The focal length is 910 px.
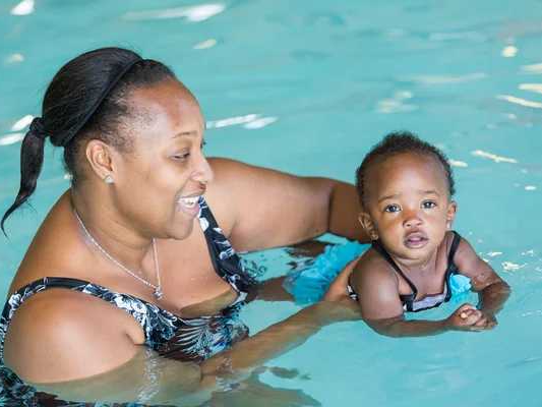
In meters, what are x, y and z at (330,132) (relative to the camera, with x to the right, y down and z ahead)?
(0.33, -0.38, 4.94)

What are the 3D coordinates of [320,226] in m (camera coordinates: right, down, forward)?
(0.19, 0.09, 3.54)

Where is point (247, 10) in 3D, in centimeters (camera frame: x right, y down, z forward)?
(-16, -129, 610)

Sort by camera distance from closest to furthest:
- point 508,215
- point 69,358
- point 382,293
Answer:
point 69,358, point 382,293, point 508,215

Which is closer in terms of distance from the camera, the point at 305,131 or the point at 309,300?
the point at 309,300

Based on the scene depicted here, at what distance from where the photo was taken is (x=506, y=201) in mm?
4142

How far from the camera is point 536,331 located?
320cm

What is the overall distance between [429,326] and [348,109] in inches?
96.4

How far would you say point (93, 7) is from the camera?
240 inches

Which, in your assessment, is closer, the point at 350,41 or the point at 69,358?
the point at 69,358

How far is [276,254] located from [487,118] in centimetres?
188

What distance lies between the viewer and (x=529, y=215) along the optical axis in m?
4.02

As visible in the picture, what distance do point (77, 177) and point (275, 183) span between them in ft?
2.89

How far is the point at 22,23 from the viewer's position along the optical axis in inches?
234

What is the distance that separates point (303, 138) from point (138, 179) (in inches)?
91.4

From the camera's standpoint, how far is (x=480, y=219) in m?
4.02

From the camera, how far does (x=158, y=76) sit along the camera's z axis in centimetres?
269

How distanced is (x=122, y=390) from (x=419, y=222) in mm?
1087

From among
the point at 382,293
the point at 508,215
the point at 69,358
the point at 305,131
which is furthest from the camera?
the point at 305,131

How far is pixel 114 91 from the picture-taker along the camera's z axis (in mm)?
2618

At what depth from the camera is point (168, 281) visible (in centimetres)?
311

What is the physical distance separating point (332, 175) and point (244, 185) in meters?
1.34

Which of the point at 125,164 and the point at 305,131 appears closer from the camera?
the point at 125,164
